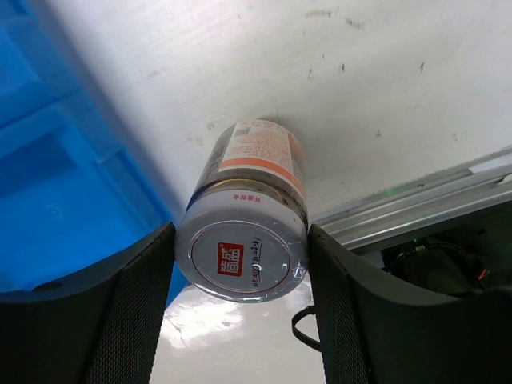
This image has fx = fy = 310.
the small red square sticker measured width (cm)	1.1
